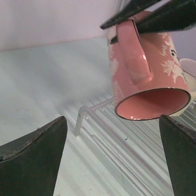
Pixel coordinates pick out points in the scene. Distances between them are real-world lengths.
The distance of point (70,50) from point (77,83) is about 8 inches.
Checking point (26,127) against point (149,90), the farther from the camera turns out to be point (26,127).
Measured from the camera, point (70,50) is 26 inches away.
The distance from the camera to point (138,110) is 9 inches.
